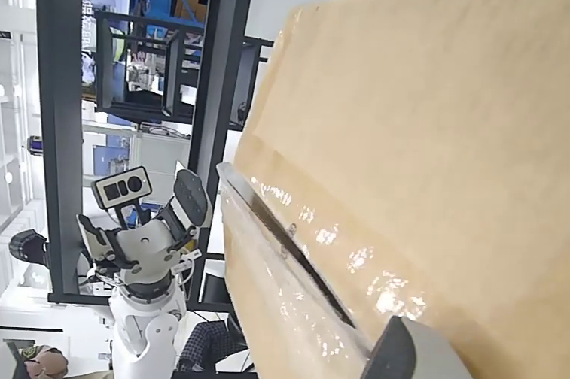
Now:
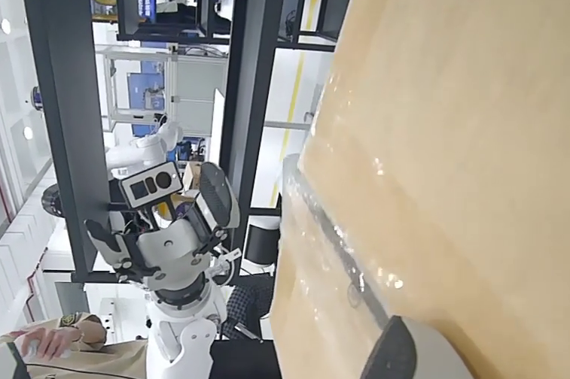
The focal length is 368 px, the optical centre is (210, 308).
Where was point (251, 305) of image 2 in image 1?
[207, 349]
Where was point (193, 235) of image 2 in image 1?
[167, 234]
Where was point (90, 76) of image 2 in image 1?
[78, 132]
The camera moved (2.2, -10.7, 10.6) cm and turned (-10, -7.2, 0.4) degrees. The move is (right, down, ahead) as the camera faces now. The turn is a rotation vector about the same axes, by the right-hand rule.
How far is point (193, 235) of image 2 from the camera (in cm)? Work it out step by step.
In image 1: (167, 234)
Lens distortion: small
Without the rotation = (167, 234) rotated by (10, 7.2, -0.4) degrees = (212, 165)
Parallax in y = 165 - 235 = -70 px
Pixels from centre = 165 - 308 = -143 px
Depth = (focal length · move down - pixels from centre · move ahead) / parallax = (368 · (-10.7) - (-143) · 10.6) / (-70) = (-3937.6 - (-1515.8)) / (-70) = -2421.8 / (-70) = 34.6 cm
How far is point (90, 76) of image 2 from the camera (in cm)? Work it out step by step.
In image 1: (78, 132)
Lens distortion: too large to triangulate
Depth by eye ≈ 69.8 cm
